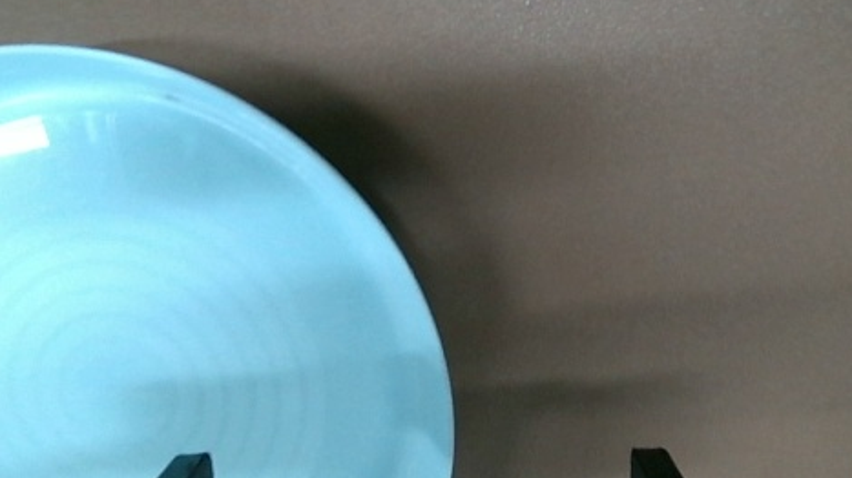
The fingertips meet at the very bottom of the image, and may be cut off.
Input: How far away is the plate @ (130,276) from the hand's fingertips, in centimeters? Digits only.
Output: 9.1
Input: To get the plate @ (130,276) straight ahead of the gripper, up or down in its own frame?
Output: up
